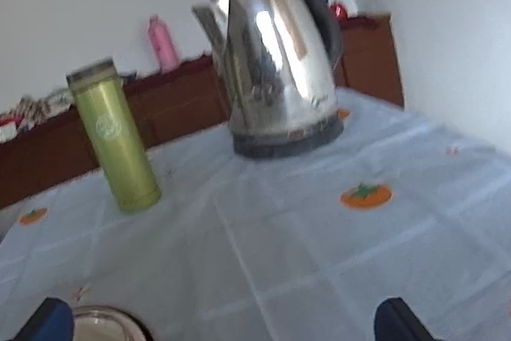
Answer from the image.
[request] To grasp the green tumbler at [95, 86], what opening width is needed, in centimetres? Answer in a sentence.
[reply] From the image, the width of the green tumbler at [95, 86] is estimated at 5.7 cm.
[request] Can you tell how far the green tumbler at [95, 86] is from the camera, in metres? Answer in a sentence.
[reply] The green tumbler at [95, 86] appears at a camera distance of 0.392 m.
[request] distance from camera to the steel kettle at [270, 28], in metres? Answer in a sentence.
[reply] The depth of the steel kettle at [270, 28] is 0.416 m.
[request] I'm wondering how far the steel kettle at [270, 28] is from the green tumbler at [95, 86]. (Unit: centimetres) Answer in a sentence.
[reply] The distance of the green tumbler at [95, 86] from the steel kettle at [270, 28] is about 21.8 cm.
